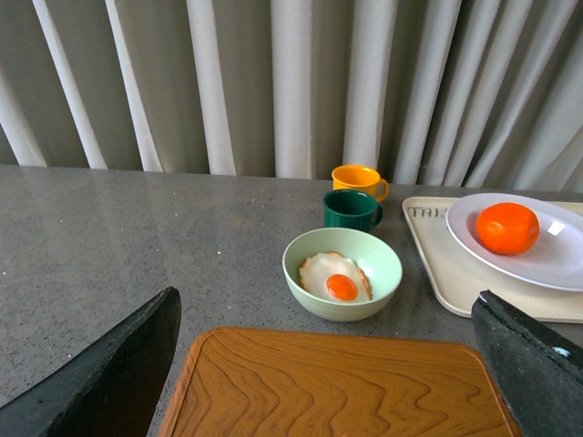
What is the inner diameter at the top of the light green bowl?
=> 0.127 m
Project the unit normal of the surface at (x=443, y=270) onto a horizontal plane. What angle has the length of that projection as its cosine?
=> 90°
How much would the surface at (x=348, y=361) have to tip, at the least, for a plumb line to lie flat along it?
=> 89°
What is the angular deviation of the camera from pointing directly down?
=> 59°
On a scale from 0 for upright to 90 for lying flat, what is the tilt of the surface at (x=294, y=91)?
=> 6°
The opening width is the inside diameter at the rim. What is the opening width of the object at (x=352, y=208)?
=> 0.066 m
